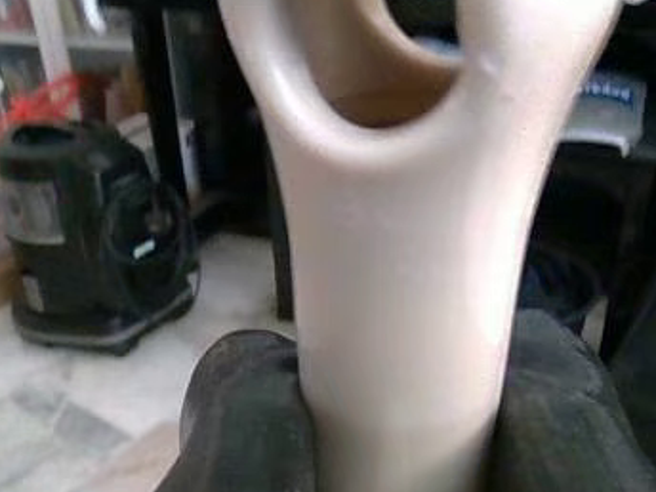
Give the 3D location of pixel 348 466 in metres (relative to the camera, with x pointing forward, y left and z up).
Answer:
(0.079, -0.002, -0.023)

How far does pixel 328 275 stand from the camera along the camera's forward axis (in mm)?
70

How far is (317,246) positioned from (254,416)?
16mm

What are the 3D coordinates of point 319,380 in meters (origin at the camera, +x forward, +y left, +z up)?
(0.076, 0.001, -0.013)

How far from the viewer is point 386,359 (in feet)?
0.23

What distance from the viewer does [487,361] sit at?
7.2cm

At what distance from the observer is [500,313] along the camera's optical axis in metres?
0.07

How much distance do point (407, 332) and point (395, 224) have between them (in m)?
0.01

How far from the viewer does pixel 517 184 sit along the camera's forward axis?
0.06 metres

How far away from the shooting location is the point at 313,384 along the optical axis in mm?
77

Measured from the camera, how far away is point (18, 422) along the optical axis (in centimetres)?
123.7

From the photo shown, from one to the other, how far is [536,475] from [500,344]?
1.3cm

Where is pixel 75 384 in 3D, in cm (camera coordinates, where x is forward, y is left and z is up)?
(132.2, 43.5, -23.7)

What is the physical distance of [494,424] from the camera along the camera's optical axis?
0.08m

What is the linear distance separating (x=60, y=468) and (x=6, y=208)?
48.5 cm

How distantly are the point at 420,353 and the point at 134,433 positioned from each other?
47.66 inches

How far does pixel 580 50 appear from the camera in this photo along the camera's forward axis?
0.06 meters

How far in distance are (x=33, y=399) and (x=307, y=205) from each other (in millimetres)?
1341
